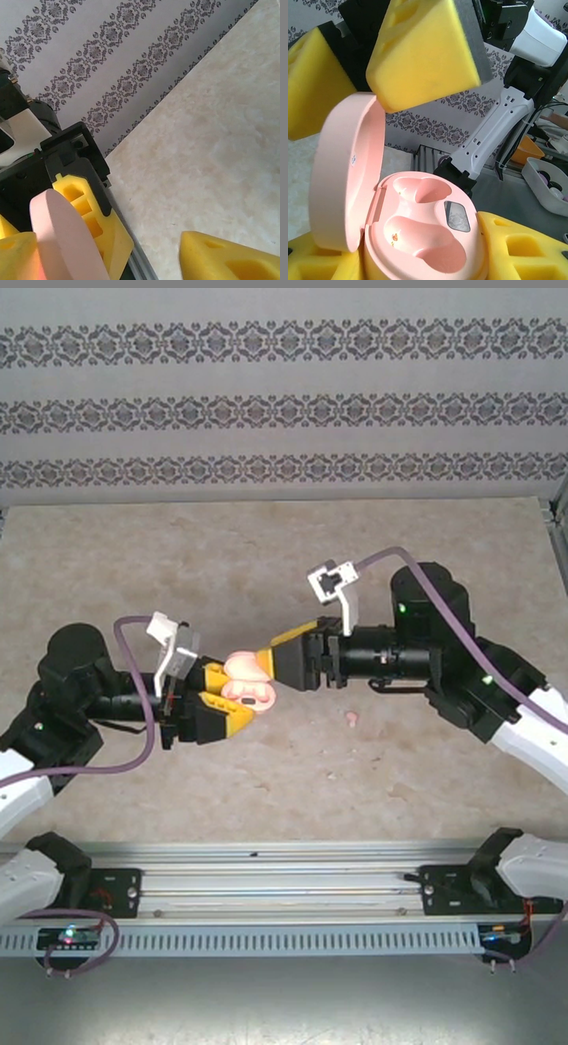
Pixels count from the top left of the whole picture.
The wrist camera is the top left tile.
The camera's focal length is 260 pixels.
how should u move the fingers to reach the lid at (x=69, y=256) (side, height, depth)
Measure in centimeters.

left by 1.4 centimetres, then down by 0.1 centimetres, then back by 0.4 centimetres

